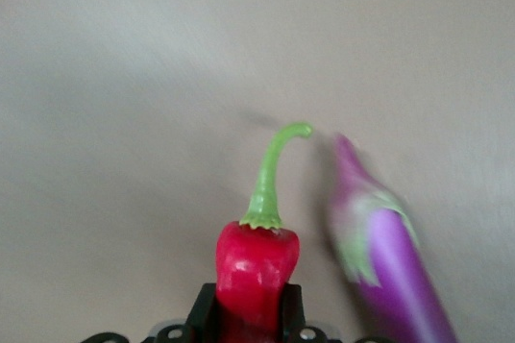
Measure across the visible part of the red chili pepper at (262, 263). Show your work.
Real span: about 3.1 cm
Edge pixels: (216, 259), (294, 267)
Span in the image = sqrt((294 - 216)^2 + (267 - 259)^2) = 78 px
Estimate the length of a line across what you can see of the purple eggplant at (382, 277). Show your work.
Real span: about 3.5 cm
Edge pixels: (359, 287), (421, 262)
Span in the image = sqrt((421 - 359)^2 + (287 - 262)^2) = 67 px
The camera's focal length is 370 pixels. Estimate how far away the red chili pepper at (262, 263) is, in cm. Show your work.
Distance from the camera = focal length * real span / span in the image = 370 * 3.1 / 78 = 14.7 cm
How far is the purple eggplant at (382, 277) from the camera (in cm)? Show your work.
Distance from the camera = focal length * real span / span in the image = 370 * 3.5 / 67 = 19.3 cm
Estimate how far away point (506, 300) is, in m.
0.199
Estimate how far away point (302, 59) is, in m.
0.202
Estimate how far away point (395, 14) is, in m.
0.194
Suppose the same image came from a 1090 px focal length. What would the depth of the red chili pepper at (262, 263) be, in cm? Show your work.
Distance from the camera = focal length * real span / span in the image = 1090 * 3.1 / 78 = 43.3 cm
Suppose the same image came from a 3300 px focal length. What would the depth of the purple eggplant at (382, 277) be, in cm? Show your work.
Distance from the camera = focal length * real span / span in the image = 3300 * 3.5 / 67 = 172.4 cm
